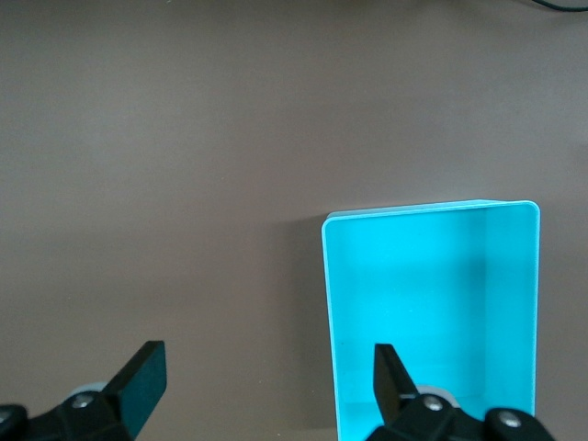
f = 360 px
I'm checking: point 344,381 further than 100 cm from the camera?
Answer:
No.
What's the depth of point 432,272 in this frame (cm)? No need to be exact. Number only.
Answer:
50
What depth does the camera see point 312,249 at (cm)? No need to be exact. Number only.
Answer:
50
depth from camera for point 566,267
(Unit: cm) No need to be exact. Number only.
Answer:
49
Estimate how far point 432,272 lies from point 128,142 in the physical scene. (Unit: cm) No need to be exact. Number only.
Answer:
46
